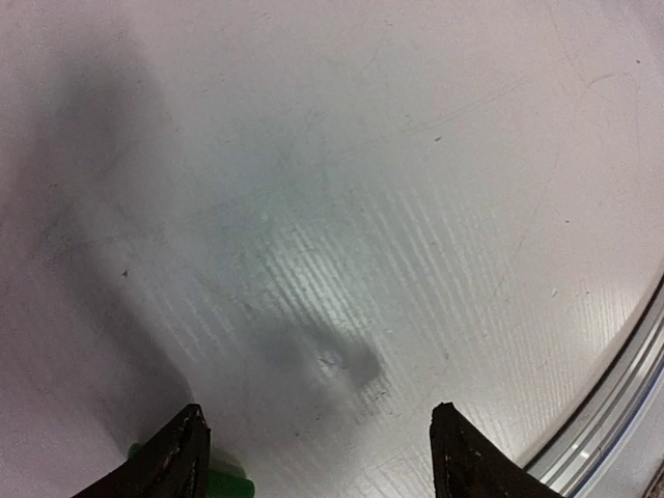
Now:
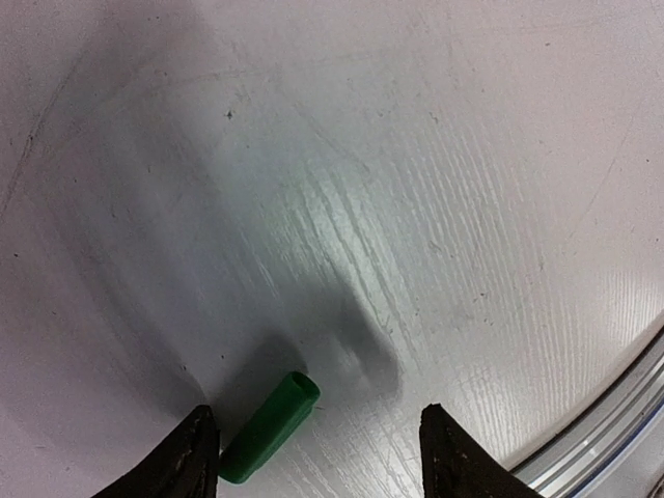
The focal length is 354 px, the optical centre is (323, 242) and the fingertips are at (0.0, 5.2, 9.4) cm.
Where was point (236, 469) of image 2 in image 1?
out of view
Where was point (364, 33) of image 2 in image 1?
[235, 178]
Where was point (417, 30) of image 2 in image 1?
[289, 163]
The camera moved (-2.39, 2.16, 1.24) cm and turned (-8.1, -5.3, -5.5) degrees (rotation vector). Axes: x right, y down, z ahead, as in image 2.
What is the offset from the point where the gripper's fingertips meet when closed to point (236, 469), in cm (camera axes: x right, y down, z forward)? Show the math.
In image 1: out of view, so can't triangulate
Depth by eye ~ 9.2 cm
Right of the camera ~ -2.7 cm
Down from the camera ~ 7.0 cm
Offset = (right, down, depth) - fingertips = (-2.7, 7.0, 9.2) - (0.0, 5.2, 9.4) = (-2.7, 1.8, -0.2) cm
Is that point where the fingertips would close? maybe
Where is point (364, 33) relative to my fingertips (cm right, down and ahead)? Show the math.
In image 1: (235, 178)
Lens distortion: too large to triangulate
Depth by eye ~ 8.1 cm
Right of the camera ~ 1.1 cm
Down from the camera ~ -5.5 cm
Offset = (right, down, depth) - fingertips = (1.1, -5.5, 8.1) - (0.0, 5.2, 9.4) = (1.1, -10.7, -1.3) cm
Is that point where the fingertips would close? no
